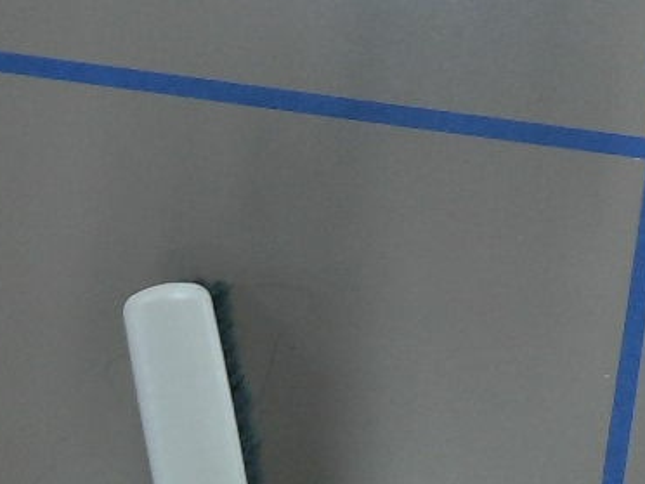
> What distance is point (293, 214) from the camera at?
About 15.3 inches
> What distance separates point (312, 124) from the camera?
About 15.3 inches
> If I'm looking through this camera, how far away is point (439, 328)?
About 14.9 inches
> Taking 8 inches as the threshold, is point (505, 243) beyond it from the camera? True or false?
True
> How far away from the viewer does point (560, 323) sit?
About 14.7 inches
> From this vantage point, how far off is point (63, 425)?
About 15.5 inches
> Compute the depth of point (585, 205) in camera coordinates.
About 14.8 inches
